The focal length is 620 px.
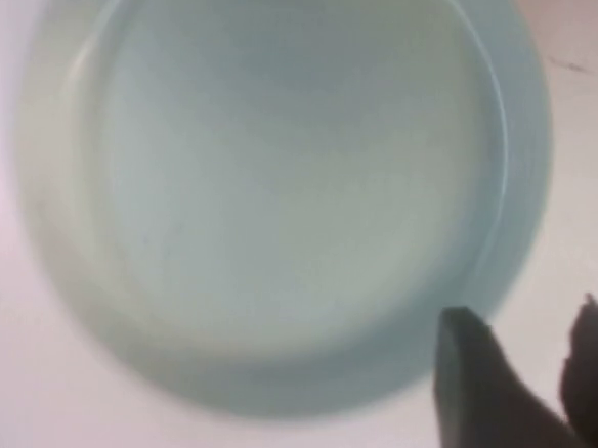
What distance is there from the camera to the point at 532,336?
0.695 feet

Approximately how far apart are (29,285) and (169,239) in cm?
7.8

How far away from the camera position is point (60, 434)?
11.13 inches

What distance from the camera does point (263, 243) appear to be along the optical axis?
241mm

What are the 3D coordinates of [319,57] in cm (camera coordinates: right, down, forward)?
(0.8, -6.1, 22.6)

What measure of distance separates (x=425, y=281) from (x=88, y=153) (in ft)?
0.495

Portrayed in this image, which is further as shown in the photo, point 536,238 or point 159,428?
point 159,428

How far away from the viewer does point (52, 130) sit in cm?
27.0

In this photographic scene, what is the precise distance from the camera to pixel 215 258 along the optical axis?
248 millimetres

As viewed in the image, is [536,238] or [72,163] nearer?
[536,238]

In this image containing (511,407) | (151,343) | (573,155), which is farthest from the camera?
(151,343)

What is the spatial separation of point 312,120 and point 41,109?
0.125 meters

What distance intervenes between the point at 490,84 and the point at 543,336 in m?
0.086

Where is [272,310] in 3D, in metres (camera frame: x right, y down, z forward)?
(-0.010, 0.034, 0.240)

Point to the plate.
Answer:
(286, 186)

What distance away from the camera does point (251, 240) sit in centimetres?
24.2

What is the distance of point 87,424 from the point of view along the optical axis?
0.912 feet

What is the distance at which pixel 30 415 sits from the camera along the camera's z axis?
0.286m
